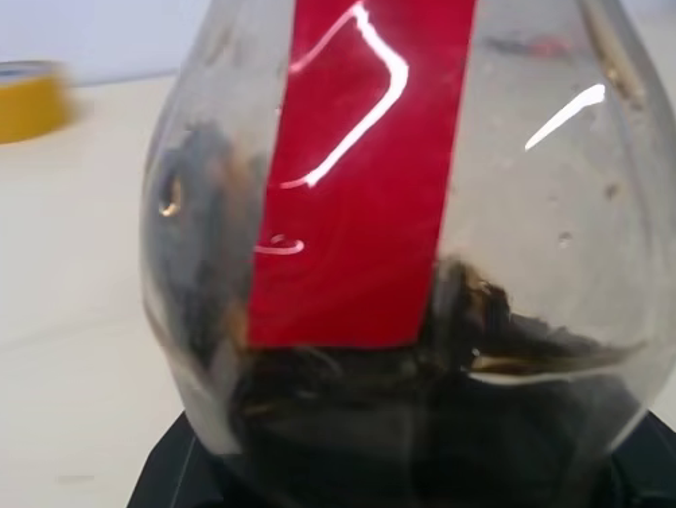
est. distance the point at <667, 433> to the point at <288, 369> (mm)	54
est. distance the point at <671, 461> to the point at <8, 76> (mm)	476
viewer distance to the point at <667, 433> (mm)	72
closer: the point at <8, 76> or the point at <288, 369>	point at <288, 369>
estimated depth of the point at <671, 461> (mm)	66
